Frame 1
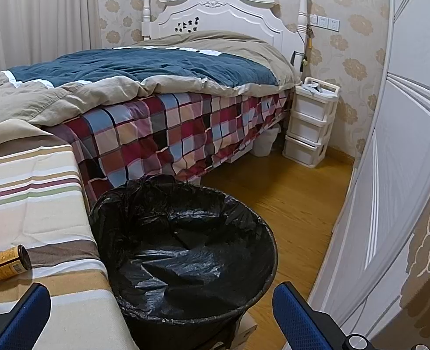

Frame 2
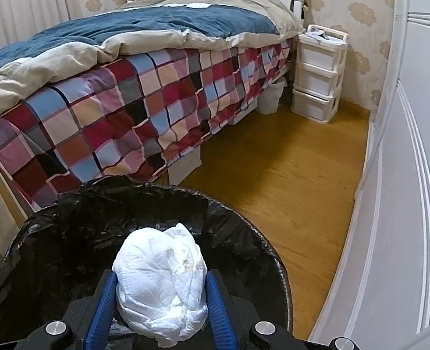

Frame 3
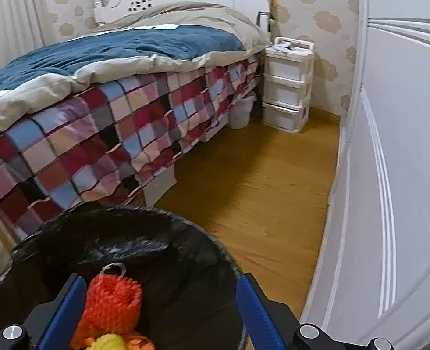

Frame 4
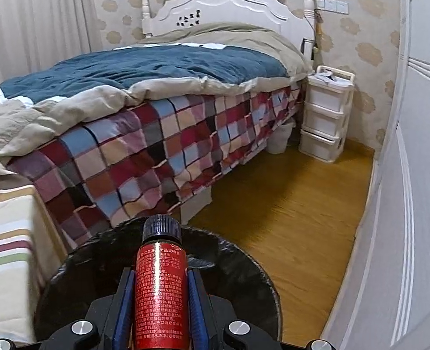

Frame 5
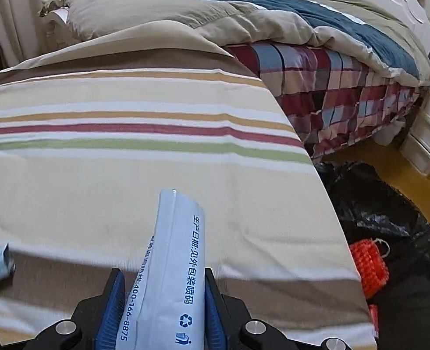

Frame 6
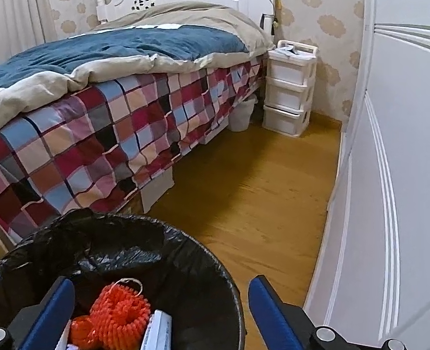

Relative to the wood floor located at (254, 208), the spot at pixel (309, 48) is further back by 16.4 inches.
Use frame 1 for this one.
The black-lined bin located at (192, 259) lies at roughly 16.6 inches from the camera.
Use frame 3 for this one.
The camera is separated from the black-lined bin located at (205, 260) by 11.0 inches.
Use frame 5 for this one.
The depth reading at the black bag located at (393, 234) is 12.0 inches.
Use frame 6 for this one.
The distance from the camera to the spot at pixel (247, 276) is 34.7 inches.
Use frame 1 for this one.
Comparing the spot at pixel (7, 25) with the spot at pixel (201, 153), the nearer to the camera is the spot at pixel (201, 153).
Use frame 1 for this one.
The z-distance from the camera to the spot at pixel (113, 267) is 14.9 inches.
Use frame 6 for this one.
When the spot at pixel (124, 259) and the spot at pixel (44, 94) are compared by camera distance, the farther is the spot at pixel (44, 94).
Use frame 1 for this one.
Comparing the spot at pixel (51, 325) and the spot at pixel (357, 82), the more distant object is the spot at pixel (357, 82).
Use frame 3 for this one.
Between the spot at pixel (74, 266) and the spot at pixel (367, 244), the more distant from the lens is the spot at pixel (367, 244).
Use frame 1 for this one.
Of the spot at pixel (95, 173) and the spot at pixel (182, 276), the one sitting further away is the spot at pixel (95, 173).
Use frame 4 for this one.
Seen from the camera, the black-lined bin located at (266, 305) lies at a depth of 10.6 inches.
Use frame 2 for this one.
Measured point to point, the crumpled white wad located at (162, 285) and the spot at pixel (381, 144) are 39.1 inches apart.
